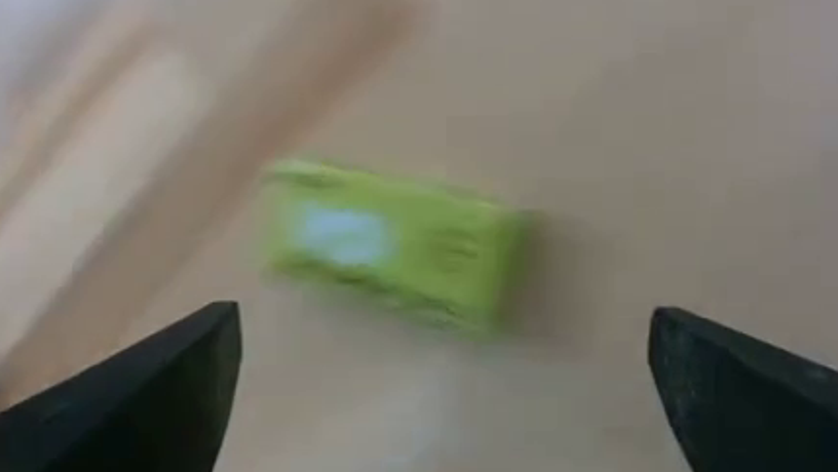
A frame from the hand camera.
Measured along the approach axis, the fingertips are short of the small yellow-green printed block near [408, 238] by 37 millimeters.
